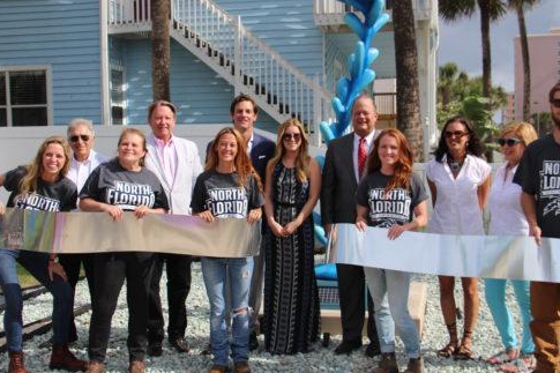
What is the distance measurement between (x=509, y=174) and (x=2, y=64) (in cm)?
1425

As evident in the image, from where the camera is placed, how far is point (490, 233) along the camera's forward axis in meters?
5.07

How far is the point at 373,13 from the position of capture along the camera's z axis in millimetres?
6498

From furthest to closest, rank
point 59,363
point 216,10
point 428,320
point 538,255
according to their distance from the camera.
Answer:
point 216,10
point 428,320
point 59,363
point 538,255

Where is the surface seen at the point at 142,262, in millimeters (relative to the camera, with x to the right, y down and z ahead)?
(-937, 520, 4953)

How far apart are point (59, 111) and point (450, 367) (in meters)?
13.3

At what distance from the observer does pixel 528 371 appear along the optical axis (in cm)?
498

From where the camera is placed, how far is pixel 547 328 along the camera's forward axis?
4.47 m

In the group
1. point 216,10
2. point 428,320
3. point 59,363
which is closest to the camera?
point 59,363

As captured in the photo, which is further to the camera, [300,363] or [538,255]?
[300,363]

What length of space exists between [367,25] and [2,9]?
486 inches

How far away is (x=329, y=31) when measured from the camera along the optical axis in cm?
1584

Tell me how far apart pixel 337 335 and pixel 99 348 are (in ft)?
6.68

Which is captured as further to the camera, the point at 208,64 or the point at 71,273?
the point at 208,64

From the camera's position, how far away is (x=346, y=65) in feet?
64.5

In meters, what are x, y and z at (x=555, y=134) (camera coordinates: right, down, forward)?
(1.65, -0.31, 4.28)

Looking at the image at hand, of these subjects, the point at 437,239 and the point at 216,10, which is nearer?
the point at 437,239

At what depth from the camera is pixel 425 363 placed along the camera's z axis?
524cm

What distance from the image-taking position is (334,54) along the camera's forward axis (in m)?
17.4

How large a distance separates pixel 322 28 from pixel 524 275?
39.0ft

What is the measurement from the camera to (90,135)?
534 centimetres

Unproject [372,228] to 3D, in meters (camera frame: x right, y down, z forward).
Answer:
(0.61, 0.28, 4.78)

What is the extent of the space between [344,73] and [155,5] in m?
7.82
